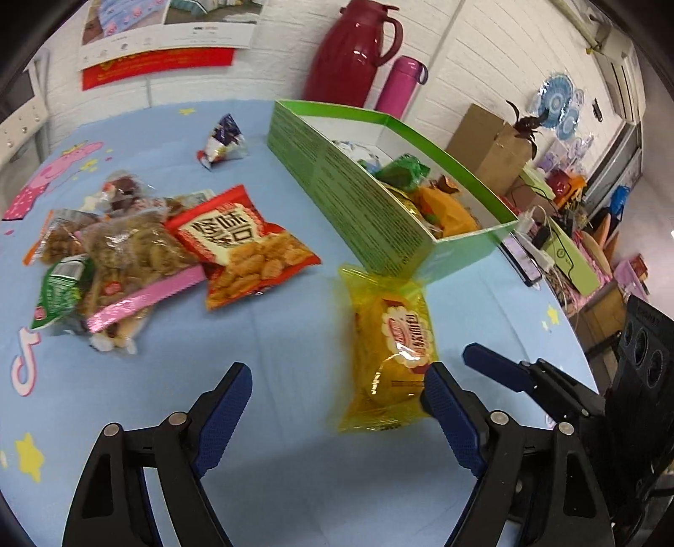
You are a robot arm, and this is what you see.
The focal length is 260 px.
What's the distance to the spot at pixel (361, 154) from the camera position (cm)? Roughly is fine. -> roughly 28 centimetres
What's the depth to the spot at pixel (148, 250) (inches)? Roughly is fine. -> roughly 4 inches
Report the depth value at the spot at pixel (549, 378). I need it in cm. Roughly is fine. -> roughly 13 centimetres
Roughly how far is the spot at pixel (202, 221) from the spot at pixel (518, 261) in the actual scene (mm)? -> roughly 401 millimetres
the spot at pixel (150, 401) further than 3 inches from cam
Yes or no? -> yes
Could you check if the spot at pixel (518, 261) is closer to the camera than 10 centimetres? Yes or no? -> no
